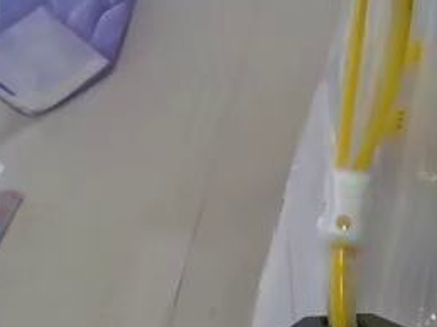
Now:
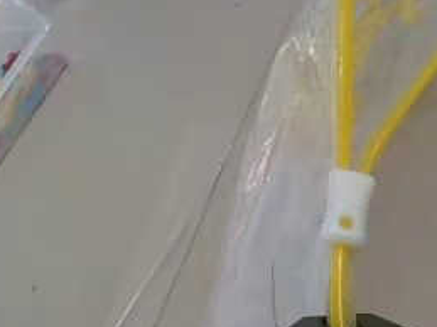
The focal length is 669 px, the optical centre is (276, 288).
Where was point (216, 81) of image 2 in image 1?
[164, 202]
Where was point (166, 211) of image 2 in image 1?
[135, 324]
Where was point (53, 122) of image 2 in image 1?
[15, 253]
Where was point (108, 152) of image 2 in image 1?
[73, 276]
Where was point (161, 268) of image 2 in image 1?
out of view
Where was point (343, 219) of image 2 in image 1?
moved
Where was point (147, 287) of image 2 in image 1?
out of view
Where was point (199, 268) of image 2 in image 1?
out of view
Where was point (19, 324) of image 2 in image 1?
out of view
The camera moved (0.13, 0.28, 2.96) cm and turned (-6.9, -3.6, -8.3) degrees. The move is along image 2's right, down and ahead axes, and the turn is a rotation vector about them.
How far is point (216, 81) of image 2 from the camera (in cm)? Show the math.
In image 1: (164, 202)
Lens distortion: small
Without the rotation = (164, 202) rotated by (6.9, 3.6, 8.3) degrees = (224, 107)
Shift in y = 107 − 81 = 26 px
Pixels from centre = 107 − 288 = -181 px
Depth = (focal length × move down − pixels from centre × move ahead) ÷ shift = (669 × 0.28 − (-181) × 2.96) ÷ 26 = (187.32 − (-535.76)) ÷ 26 = 723.08 ÷ 26 = 27.8 cm
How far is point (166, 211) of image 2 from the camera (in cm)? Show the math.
In image 1: (135, 324)
Lens distortion: small
Without the rotation = (135, 324) rotated by (6.9, 3.6, 8.3) degrees = (180, 226)
Shift in y = 226 − 211 = 15 px
Pixels from centre = 226 − 288 = -62 px
Depth = (focal length × move down − pixels from centre × move ahead) ÷ shift = (669 × 0.28 − (-62) × 2.96) ÷ 15 = (187.32 − (-183.52)) ÷ 15 = 370.84 ÷ 15 = 24.7 cm
